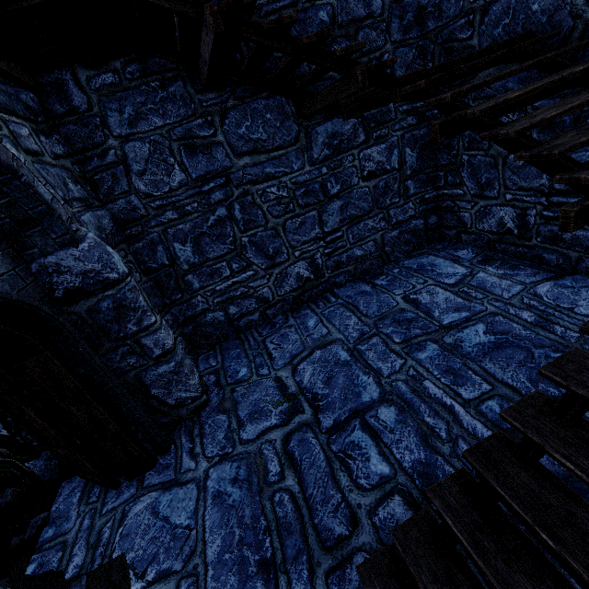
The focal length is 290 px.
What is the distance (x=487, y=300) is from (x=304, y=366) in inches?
119

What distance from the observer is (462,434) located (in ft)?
9.82

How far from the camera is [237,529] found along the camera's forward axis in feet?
9.55

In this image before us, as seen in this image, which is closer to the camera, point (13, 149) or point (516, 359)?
point (13, 149)

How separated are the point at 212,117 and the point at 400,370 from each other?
462 centimetres

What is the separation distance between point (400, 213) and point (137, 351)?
17.8 ft

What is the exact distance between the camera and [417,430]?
318 centimetres

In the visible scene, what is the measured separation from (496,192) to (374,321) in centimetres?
304

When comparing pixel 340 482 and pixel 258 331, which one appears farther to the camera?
pixel 258 331

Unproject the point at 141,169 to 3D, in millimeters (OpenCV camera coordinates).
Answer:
(-2321, -1889, 4461)

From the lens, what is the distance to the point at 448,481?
6.89 feet

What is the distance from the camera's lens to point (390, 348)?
4.34 m

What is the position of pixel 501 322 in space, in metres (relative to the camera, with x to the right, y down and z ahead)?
(2.87, 0.39, 4.09)

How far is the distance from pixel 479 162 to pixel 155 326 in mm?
5818

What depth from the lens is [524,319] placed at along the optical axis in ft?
13.1

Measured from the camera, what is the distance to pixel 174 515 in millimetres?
3232

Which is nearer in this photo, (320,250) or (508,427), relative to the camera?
(508,427)

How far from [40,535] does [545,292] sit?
7402 mm

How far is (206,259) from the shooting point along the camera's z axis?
5.25 metres

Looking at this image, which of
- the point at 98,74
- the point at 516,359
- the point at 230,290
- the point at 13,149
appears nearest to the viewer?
the point at 13,149

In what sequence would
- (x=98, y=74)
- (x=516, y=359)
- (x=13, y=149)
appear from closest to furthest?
1. (x=13, y=149)
2. (x=516, y=359)
3. (x=98, y=74)

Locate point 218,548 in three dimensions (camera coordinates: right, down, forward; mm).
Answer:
(-727, 2435, 2818)

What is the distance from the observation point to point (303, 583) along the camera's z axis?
2410 millimetres
